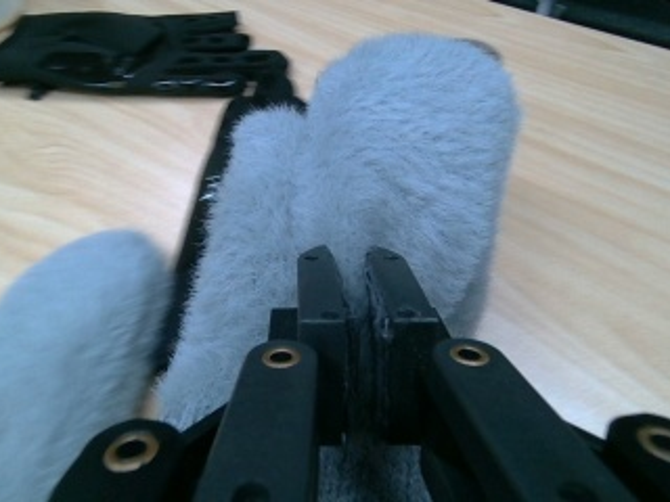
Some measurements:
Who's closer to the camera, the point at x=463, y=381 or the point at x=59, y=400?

The point at x=463, y=381.

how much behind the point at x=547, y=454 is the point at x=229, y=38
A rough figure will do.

276 millimetres.

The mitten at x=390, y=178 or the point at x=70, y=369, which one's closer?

The mitten at x=390, y=178.

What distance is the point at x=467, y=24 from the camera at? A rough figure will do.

370 millimetres.

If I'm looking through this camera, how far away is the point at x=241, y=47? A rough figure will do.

328 millimetres.

